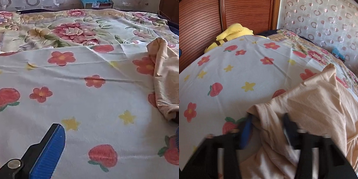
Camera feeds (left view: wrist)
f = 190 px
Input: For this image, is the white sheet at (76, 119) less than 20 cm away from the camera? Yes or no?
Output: No
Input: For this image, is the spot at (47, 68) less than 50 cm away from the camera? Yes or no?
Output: Yes
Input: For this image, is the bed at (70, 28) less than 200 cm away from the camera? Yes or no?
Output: Yes
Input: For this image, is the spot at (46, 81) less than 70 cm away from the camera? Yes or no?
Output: Yes
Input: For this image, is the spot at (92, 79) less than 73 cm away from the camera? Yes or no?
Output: Yes
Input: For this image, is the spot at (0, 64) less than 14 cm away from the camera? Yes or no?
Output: No
